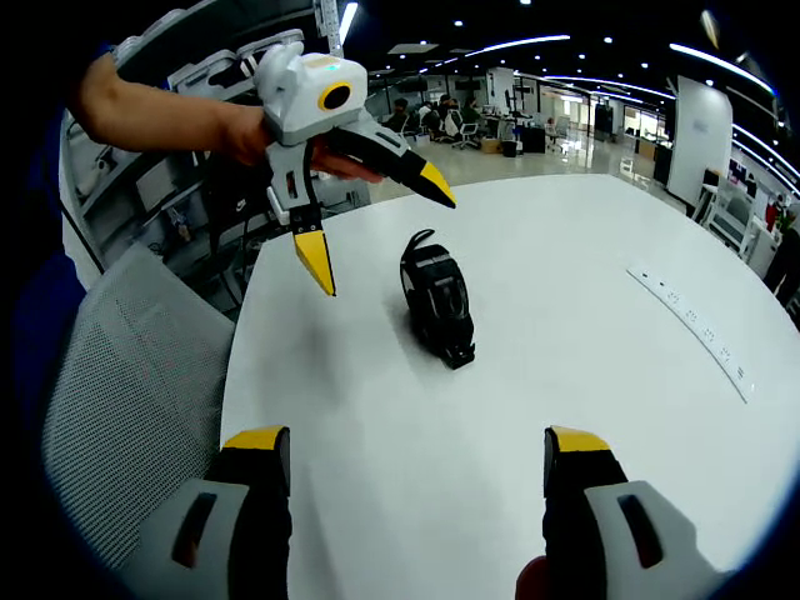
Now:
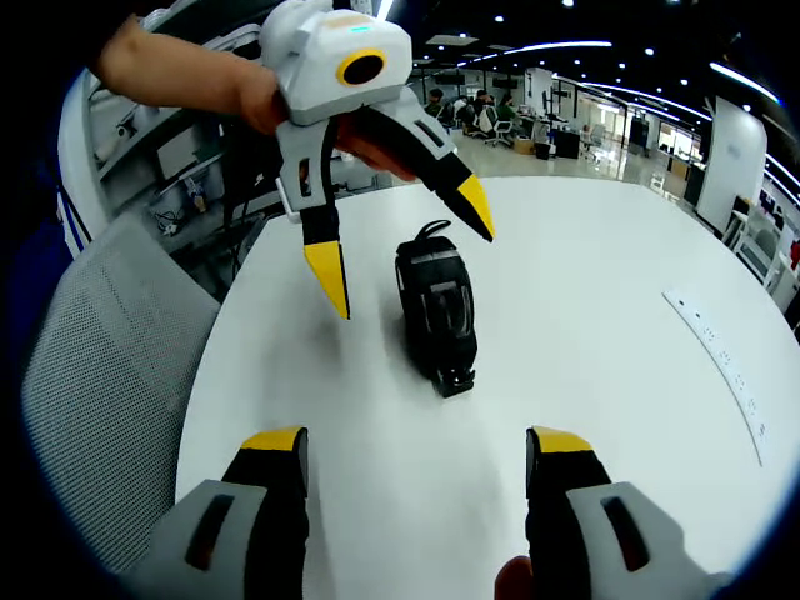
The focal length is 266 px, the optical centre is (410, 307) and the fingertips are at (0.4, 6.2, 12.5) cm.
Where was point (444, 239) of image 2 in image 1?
[438, 246]
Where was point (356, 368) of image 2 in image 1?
[371, 359]
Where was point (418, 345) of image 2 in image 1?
[427, 330]
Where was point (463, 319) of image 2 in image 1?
[460, 305]
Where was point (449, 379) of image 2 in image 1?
[455, 353]
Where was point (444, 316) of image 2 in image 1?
[447, 304]
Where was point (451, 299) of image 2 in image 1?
[451, 290]
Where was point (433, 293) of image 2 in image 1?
[437, 286]
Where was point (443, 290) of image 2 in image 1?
[444, 284]
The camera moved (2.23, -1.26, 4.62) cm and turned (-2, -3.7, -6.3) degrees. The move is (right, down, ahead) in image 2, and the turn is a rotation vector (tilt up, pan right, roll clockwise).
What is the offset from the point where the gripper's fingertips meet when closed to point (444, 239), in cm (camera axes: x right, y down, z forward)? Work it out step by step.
Same point in image 1: (438, 246)
Lens distortion: small
With the camera's turn undone = (438, 246) rotated by (2, 3.7, 6.3) degrees = (463, 240)
Disparity in x = 463 - 444 = 19 px
Pixels from centre = 463 - 410 = 53 px
Depth = (focal length · move right - pixels from centre · move ahead) / disparity = (266 · 2.23 - 53 · 4.62) / 19 = (593.18 - 244.86) / 19 = 348.32 / 19 = 18.3 cm
Right of the camera = (x - centre x) · depth / focal length = (444 - 410) · 18.3 / 266 = 2.3 cm
Down from the camera = (y - centre y) · depth / focal length = (239 - 307) · 18.3 / 266 = -4.7 cm
From the fingertips = (right, down, depth) - fingertips = (2.3, -4.7, 18.3) - (0.4, 6.2, 12.5) = (1.9, -10.9, 5.8) cm
Is that point where the fingertips would close? no
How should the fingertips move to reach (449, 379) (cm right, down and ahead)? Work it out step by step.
Same point in image 1: (455, 353)
Lens distortion: small
With the camera's turn undone = (455, 353) rotated by (2, 3.7, 6.3) degrees = (468, 350)
Disparity in y = 350 - 379 = -29 px
Pixels from centre = 350 - 307 = 43 px
Depth = (focal length · move down - pixels from centre · move ahead) / disparity = (266 · (-1.26) - 43 · 4.62) / (-29) = (-335.16 - 198.66) / (-29) = -533.82 / (-29) = 18.4 cm
Right of the camera ≈ 2.8 cm
Down from the camera ≈ 5.2 cm
From the fingertips = (right, down, depth) - fingertips = (2.8, 5.2, 18.4) - (0.4, 6.2, 12.5) = (2.4, -1.0, 5.9) cm
Is that point where the fingertips would close? no
